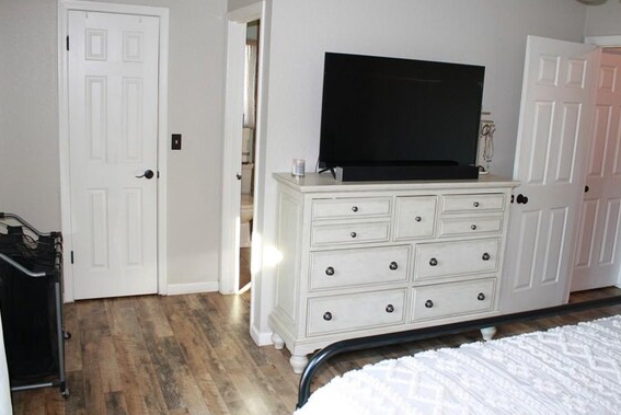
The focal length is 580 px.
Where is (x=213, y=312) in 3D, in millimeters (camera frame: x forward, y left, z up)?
(4076, 681, -735)

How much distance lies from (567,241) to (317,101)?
2.26 metres

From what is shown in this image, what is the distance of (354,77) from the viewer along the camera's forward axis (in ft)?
10.9

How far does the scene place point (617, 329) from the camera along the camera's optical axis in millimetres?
2157

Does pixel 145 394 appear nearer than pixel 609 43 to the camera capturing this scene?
Yes

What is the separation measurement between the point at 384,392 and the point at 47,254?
2.10 metres

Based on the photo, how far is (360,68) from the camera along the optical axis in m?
3.34

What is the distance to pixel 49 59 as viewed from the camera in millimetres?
3766

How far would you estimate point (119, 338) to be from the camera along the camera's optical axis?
3.60 metres

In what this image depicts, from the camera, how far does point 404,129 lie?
3.53 metres

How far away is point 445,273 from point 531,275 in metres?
1.03

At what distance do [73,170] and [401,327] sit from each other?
2.41 m

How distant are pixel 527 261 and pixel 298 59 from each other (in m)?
2.19

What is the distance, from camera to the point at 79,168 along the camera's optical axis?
157 inches

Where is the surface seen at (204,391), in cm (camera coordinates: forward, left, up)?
(302, 55, -95)

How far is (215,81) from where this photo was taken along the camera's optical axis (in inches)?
164

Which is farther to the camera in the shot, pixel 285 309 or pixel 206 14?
pixel 206 14

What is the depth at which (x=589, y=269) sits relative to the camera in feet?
16.0

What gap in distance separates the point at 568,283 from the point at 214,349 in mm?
2765

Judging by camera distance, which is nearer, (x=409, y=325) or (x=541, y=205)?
(x=409, y=325)

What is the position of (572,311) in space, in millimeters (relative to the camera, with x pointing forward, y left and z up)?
(2123, -962, -382)
